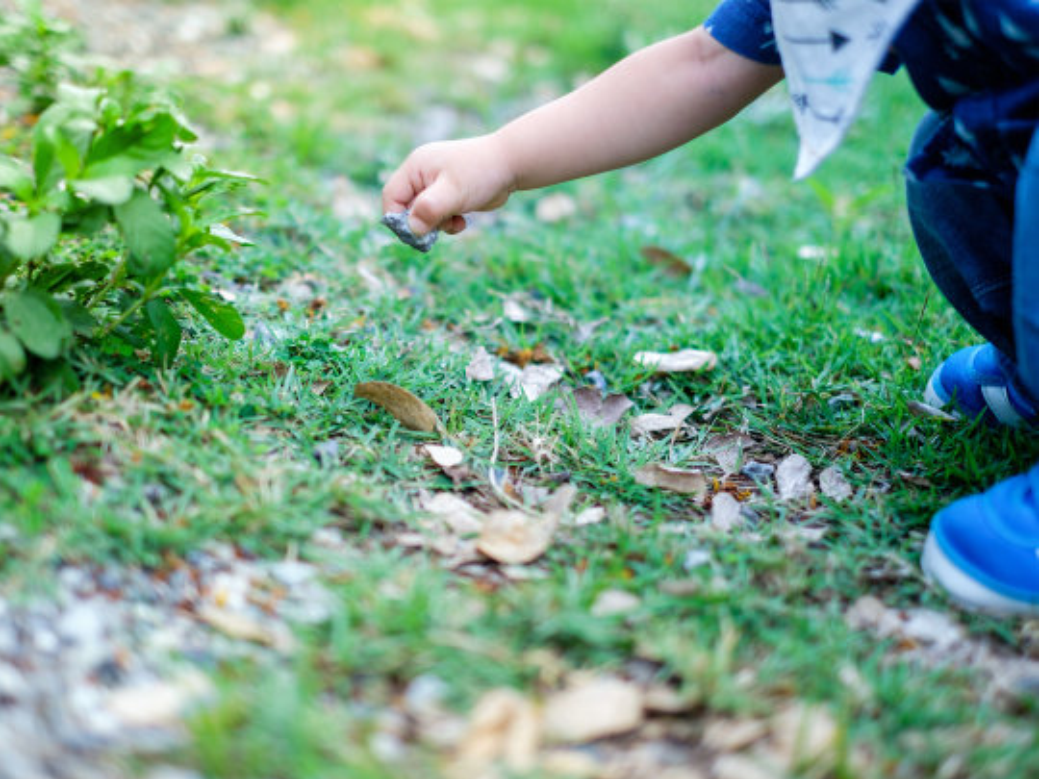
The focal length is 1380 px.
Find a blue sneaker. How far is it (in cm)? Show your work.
Position in the image: (982, 389)
Edge pixels: (937, 368), (1038, 416)
Span in pixels = sqrt((1038 - 937)^2 + (416 - 368)^2) = 112 px
True span: about 6.3 cm
Depth = focal length * true span / span in pixels = 1380 * 6.3 / 112 = 77.6 cm
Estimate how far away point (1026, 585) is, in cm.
65.7
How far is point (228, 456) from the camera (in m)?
0.688
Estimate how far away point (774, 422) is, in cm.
81.1
